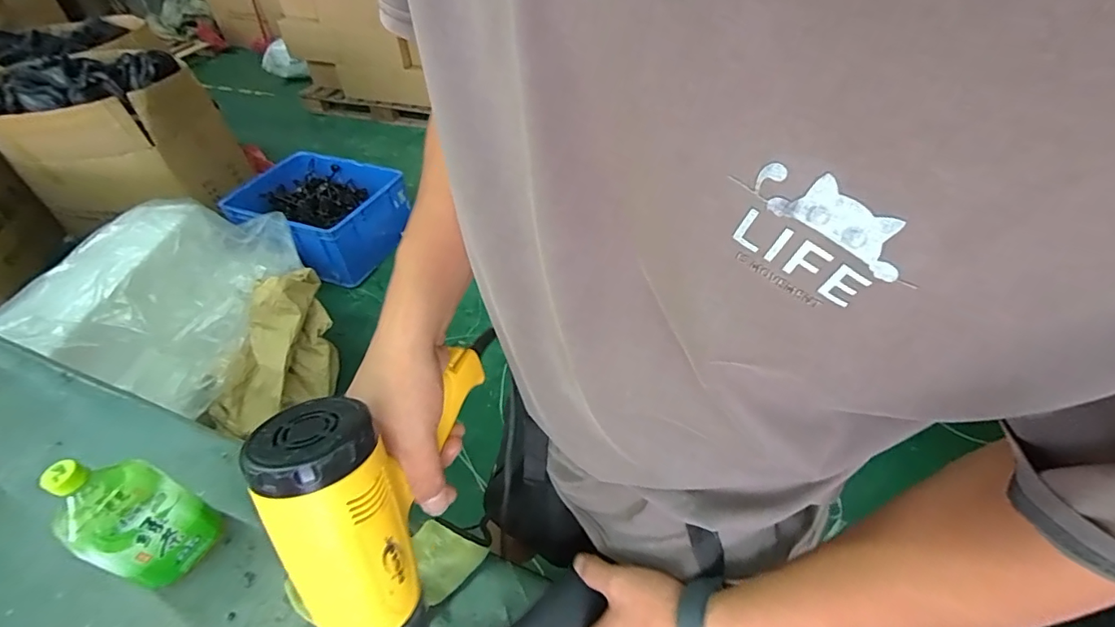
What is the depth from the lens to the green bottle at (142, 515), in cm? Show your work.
Opposite edges: (49, 465), (195, 565)
Physical size across the view: about 19.8 cm
Size in pixels = sqrt((195 - 49)^2 + (565 - 465)^2) = 177 px
Focal length: about 490 px
Depth = focal length * physical size / size in pixels = 490 * 19.8 / 177 = 54.8 cm
